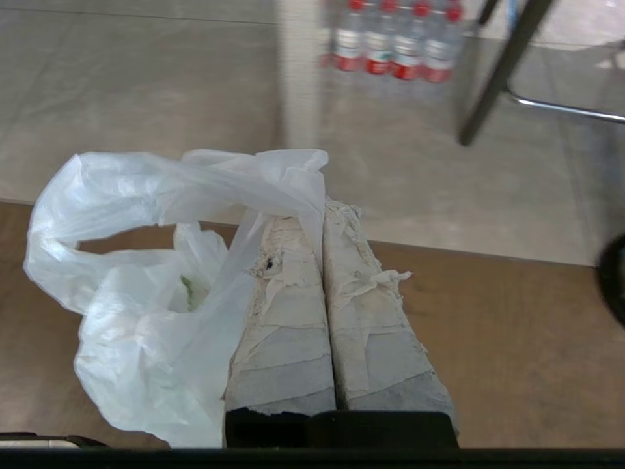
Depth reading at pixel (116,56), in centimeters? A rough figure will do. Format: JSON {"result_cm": 101}
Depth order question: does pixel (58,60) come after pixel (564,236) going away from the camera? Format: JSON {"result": true}
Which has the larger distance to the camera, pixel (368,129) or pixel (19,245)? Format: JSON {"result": "pixel (368,129)"}
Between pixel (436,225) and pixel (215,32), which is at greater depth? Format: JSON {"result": "pixel (215,32)"}
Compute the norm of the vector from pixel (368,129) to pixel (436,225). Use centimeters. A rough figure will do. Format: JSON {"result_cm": 26}
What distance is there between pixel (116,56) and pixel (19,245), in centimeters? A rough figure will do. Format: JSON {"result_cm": 54}
